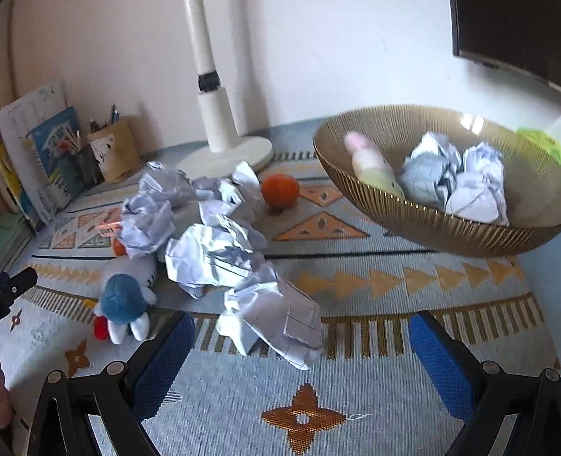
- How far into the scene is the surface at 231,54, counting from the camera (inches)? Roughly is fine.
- 14 inches.
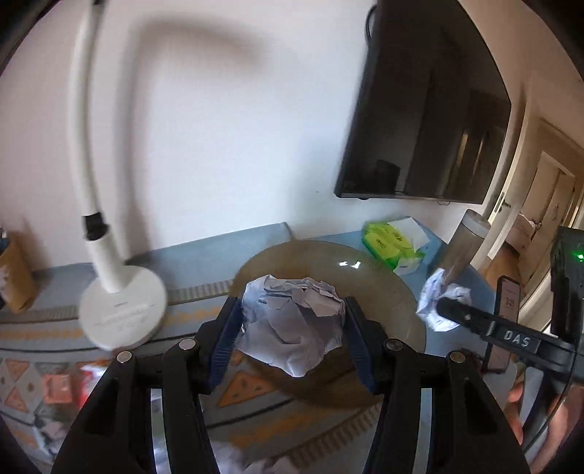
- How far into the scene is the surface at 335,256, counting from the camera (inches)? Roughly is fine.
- 14 inches.
